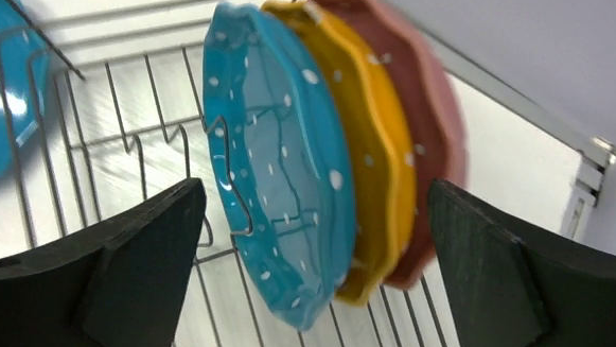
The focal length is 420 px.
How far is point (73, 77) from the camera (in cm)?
34.1
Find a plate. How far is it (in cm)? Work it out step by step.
Location: (287, 159)
Opposite edges: (250, 5), (312, 324)
Apparent span = sqrt((312 - 250)^2 + (324 - 5)^2) = 325 px
Physical span ≈ 16.9 cm
Distance = focal length * physical span / apparent span = 420 * 16.9 / 325 = 21.8 cm
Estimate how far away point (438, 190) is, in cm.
13.5
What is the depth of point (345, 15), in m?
0.234
